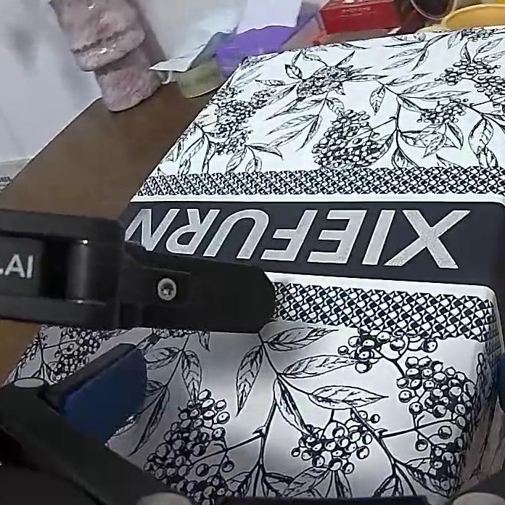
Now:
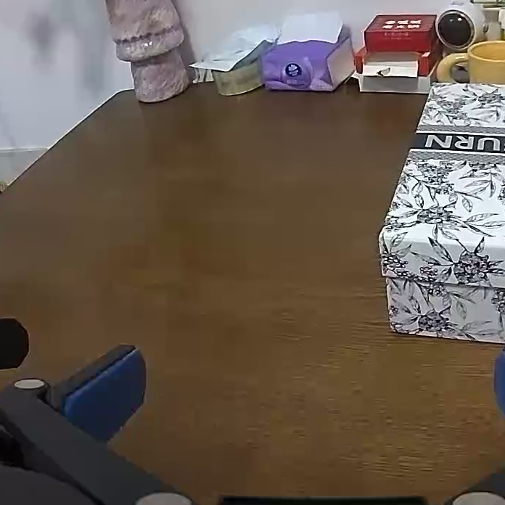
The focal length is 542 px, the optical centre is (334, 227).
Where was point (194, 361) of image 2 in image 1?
hidden
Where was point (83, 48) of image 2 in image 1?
[59, 55]
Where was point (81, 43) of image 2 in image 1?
[56, 50]
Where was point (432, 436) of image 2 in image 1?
out of view
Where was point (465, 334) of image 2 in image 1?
hidden
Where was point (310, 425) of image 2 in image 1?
out of view
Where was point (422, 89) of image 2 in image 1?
hidden
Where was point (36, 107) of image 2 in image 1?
[34, 115]
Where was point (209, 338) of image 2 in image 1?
hidden
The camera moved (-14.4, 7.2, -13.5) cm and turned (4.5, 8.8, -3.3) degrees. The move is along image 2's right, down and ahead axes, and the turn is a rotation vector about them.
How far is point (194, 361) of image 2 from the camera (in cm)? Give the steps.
Same point in image 1: hidden, so can't triangulate
Depth by eye ≈ 42.3 cm
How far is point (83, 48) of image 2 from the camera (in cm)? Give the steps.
Same point in image 1: (59, 55)
Lens distortion: too large to triangulate
Depth by eye ≈ 106.9 cm
